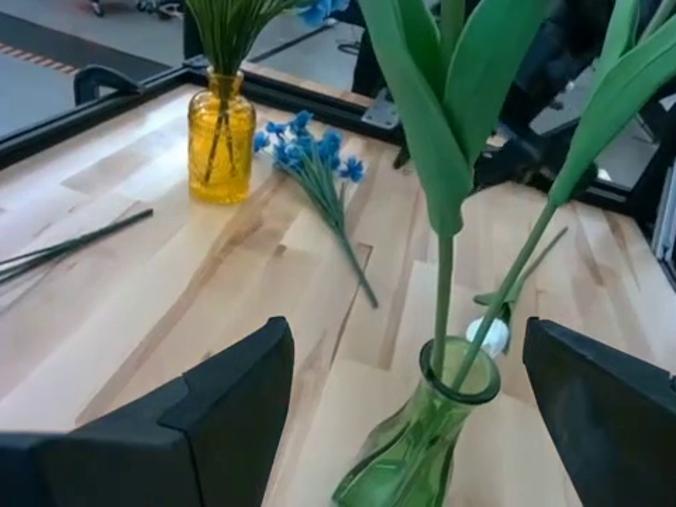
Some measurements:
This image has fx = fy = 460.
Picture this frame reflected across its vertical center line. On which side of the broad leaf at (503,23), right or left, does the vase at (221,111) land?
right
To line the broad leaf up vertically with the vase in the picture, must the broad leaf slide to the left?
yes
Would the vase need a longer hook than the broad leaf to pull it in to the camera?
yes
For which would a laser rangefinder at the camera measure a longer light flight time: the broad leaf or the vase?
the vase
